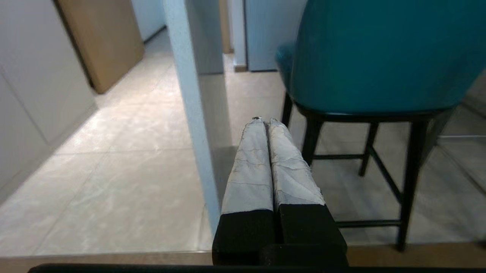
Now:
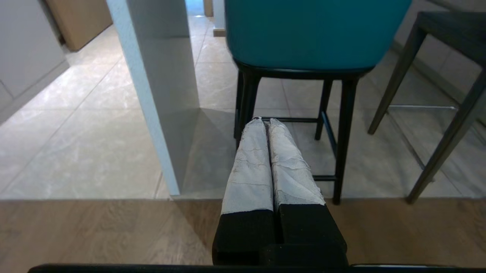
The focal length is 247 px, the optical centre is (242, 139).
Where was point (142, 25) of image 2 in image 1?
[202, 74]
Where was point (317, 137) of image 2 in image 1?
[362, 173]
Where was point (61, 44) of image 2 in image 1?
[90, 86]
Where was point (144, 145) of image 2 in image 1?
[179, 189]
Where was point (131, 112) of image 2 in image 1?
[163, 153]
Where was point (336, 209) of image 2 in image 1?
[401, 256]
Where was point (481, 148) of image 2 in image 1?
out of view
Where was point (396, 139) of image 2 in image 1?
[448, 172]
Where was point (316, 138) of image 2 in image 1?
[361, 174]
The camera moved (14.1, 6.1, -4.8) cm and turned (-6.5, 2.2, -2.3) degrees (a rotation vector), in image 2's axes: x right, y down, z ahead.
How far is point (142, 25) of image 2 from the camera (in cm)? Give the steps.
In image 1: (202, 74)
Lens distortion: small
Without the rotation = (202, 74) rotated by (6.5, -2.2, 2.3) degrees = (194, 41)
Shift in x = 194 - 142 = 52 px
Pixels from centre = 194 - 242 = -48 px
Depth = (focal length * move right - pixels from centre * move ahead) / shift = (247 * 14.1 - (-48) * (-4.8)) / 52 = (3482.7 - 230.4) / 52 = 3252.3 / 52 = 62.5 cm
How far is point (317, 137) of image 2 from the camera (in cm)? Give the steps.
In image 1: (362, 173)
Lens distortion: small
Without the rotation = (362, 173) rotated by (6.5, -2.2, 2.3) degrees = (348, 149)
Shift in x = 348 - 317 = 31 px
Pixels from centre = 348 - 242 = 106 px
Depth = (focal length * move right - pixels from centre * move ahead) / shift = (247 * 14.1 - 106 * (-4.8)) / 31 = (3482.7 - (-508.8)) / 31 = 3991.5 / 31 = 128.8 cm
